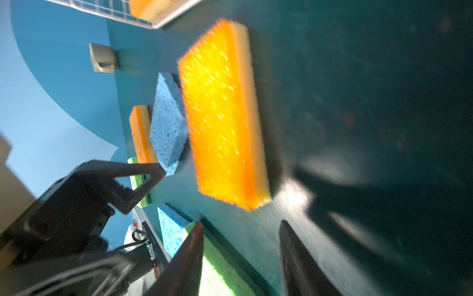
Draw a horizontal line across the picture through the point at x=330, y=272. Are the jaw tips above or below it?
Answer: above
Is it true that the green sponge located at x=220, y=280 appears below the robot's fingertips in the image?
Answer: yes
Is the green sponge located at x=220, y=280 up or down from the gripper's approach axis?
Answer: down
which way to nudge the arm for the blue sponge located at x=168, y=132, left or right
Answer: left
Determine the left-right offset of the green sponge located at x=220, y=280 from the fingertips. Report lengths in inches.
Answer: left: 0.6
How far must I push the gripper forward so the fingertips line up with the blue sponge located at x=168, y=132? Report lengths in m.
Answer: 0.131
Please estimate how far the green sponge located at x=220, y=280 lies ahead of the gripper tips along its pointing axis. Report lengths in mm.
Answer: 17
